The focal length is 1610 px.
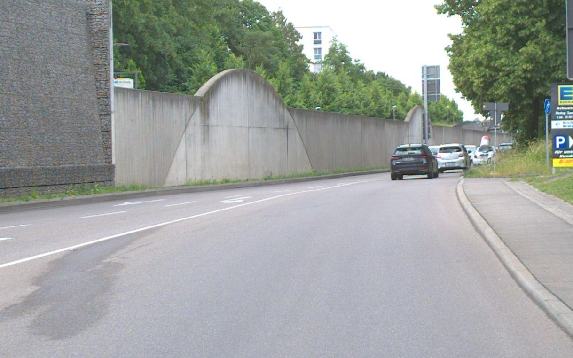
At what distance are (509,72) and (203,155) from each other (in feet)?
53.1

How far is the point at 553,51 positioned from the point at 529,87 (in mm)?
1787

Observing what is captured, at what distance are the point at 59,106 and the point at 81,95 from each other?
1.89 meters

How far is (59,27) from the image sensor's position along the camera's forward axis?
45.7m

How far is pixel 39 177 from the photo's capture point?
42.1m

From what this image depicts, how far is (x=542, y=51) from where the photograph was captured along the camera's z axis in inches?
2641

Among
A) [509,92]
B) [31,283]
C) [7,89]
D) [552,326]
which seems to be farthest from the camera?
[509,92]

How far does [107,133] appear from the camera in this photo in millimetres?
48647

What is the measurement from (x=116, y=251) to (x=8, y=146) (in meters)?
20.1

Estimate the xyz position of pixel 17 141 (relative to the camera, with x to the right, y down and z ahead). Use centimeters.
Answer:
(-696, -97, 4164)

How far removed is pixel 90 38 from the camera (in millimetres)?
48173

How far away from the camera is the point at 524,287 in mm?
16053

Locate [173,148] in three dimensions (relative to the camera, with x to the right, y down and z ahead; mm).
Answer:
(-3827, -1032, 54465)

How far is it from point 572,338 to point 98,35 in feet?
125

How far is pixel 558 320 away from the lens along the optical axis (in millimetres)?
13260

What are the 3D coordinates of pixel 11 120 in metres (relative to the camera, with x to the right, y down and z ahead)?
(-7.07, -1.48, 41.22)

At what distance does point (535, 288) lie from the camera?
15.9 m

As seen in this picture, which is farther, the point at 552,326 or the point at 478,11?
the point at 478,11

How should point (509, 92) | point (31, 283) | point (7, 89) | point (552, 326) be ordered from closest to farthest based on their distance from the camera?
point (552, 326)
point (31, 283)
point (7, 89)
point (509, 92)

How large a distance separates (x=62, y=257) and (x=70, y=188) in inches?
944

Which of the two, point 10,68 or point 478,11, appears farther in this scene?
point 478,11

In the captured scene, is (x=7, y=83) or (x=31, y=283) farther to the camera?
(x=7, y=83)

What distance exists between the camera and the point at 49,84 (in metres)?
44.4
